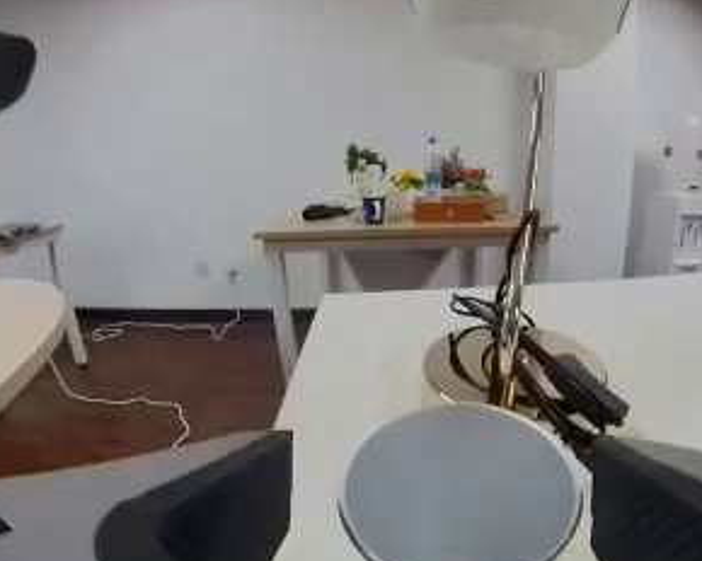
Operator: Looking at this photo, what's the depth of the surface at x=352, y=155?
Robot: About 169 centimeters
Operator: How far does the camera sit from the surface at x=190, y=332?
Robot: About 237 centimeters
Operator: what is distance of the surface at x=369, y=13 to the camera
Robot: About 180 centimeters
